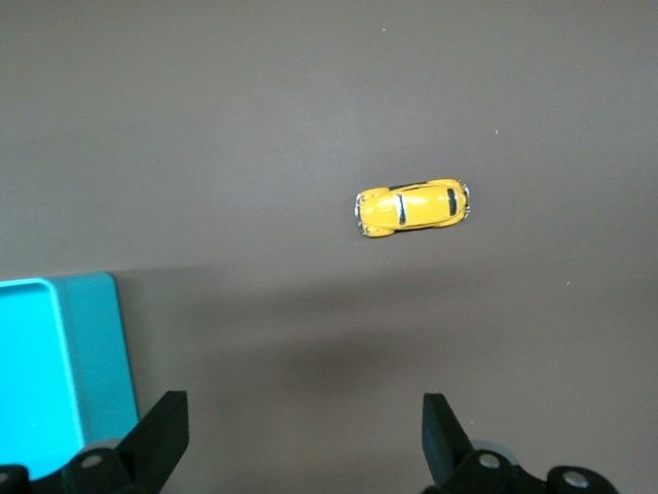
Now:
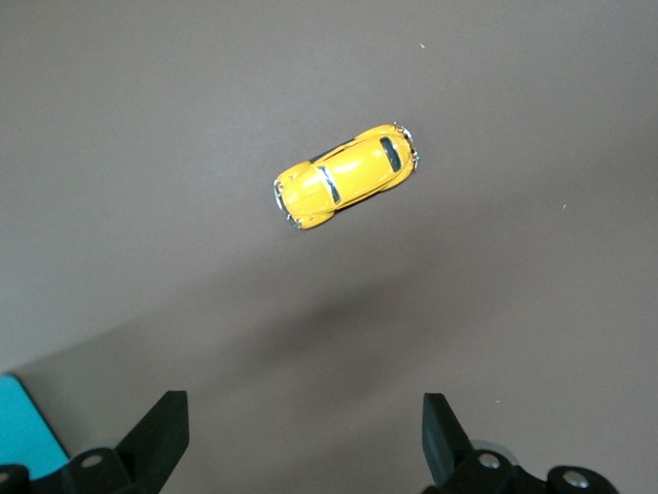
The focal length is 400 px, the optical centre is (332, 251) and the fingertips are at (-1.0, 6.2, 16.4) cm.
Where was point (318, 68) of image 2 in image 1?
[415, 123]
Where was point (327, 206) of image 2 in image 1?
[393, 224]
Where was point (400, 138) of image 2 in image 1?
[461, 192]
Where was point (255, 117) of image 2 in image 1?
[359, 144]
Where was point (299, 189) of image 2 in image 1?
[375, 206]
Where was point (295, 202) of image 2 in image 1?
[369, 214]
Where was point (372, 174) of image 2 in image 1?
[433, 212]
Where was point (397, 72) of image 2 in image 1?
[472, 144]
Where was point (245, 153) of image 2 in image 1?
[342, 167]
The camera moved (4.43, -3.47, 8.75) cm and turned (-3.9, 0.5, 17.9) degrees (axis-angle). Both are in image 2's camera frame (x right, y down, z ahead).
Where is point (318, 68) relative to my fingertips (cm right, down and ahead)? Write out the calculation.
Match in image 1: (415, 123)
Lens distortion: small
Corrected for the turn = (415, 123) rotated by (3.9, -0.5, -17.9) degrees = (365, 73)
Disparity in x = 365 - 318 = 47 px
Pixels from centre = 365 - 332 = 33 px
Depth = (focal length · move right - pixels from centre · move ahead) / disparity = (400 · 4.43 - 33 · 8.75) / 47 = (1772 - 288.75) / 47 = 1483.25 / 47 = 31.6 cm
Right of the camera = (x - centre x) · depth / focal length = (318 - 332) · 31.6 / 400 = -1.1 cm
Down from the camera = (y - centre y) · depth / focal length = (68 - 251) · 31.6 / 400 = -14.5 cm
From the fingertips = (right, down, depth) - fingertips = (-1.1, -14.5, 31.6) - (-1.0, 6.2, 16.4) = (-0.1, -20.7, 15.2) cm
Between the fingers? no
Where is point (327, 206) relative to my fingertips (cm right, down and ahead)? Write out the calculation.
Match in image 1: (393, 224)
Lens distortion: small
Corrected for the turn = (393, 224) rotated by (3.9, -0.5, -17.9) degrees = (374, 180)
Disparity in x = 374 - 327 = 47 px
Pixels from centre = 374 - 332 = 42 px
Depth = (focal length · move right - pixels from centre · move ahead) / disparity = (400 · 4.43 - 42 · 8.75) / 47 = (1772 - 367.5) / 47 = 1404.5 / 47 = 29.9 cm
Right of the camera = (x - centre x) · depth / focal length = (327 - 332) · 29.9 / 400 = -0.4 cm
Down from the camera = (y - centre y) · depth / focal length = (206 - 251) · 29.9 / 400 = -3.4 cm
From the fingertips = (right, down, depth) - fingertips = (-0.4, -3.4, 29.9) - (-1.0, 6.2, 16.4) = (0.6, -9.6, 13.5) cm
Between the fingers? no
